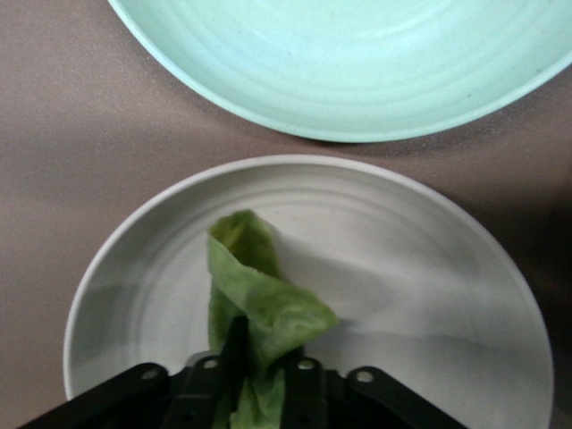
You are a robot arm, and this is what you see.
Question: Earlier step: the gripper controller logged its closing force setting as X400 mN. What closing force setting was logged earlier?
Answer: X400 mN

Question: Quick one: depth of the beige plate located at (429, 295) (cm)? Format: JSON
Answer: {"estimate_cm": 14.6}

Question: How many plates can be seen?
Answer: Two plates

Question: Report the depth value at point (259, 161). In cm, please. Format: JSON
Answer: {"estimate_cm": 11.9}

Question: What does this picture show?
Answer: A black gripper holds a crumpled, leafy green item over a whitish plate, with a pale mint-green plate beside it on a brownish surface.

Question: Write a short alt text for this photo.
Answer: Robot gripper grasping a leafy green item above a plate.

